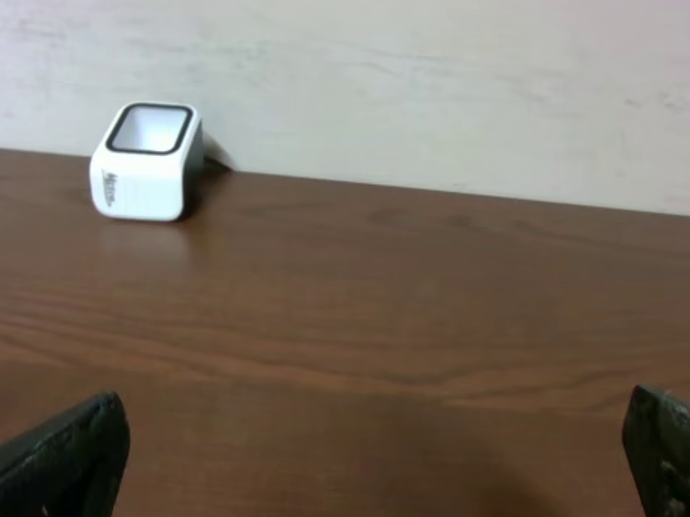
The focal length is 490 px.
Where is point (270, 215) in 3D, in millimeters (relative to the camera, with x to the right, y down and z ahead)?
(-78, -45, 518)

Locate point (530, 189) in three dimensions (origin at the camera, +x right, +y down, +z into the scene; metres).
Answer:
(0.225, -0.083, 0.584)

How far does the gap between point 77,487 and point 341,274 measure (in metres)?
0.351

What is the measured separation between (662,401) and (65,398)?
321mm

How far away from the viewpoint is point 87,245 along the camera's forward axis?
450mm

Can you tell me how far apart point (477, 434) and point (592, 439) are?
0.072m

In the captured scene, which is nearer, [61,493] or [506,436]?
[61,493]

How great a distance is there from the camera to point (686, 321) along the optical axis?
40.3cm

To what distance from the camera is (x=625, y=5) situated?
1.561 feet

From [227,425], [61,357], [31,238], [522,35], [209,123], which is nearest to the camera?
[227,425]

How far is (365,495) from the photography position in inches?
10.21

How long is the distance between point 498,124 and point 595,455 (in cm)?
37.9

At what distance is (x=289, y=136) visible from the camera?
0.583 metres

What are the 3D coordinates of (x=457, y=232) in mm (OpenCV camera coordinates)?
(119, -28, 513)

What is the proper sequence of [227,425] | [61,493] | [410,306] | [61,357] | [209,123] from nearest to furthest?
[61,493] → [227,425] → [61,357] → [410,306] → [209,123]

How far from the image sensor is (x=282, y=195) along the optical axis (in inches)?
22.00

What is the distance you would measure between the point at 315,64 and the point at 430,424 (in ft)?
1.326

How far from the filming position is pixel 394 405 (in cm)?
31.2

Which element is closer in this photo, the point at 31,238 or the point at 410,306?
the point at 410,306

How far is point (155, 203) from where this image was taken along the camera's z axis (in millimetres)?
476

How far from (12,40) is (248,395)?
52.0cm

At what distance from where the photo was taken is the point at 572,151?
55.5cm

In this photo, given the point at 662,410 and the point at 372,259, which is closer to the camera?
the point at 662,410
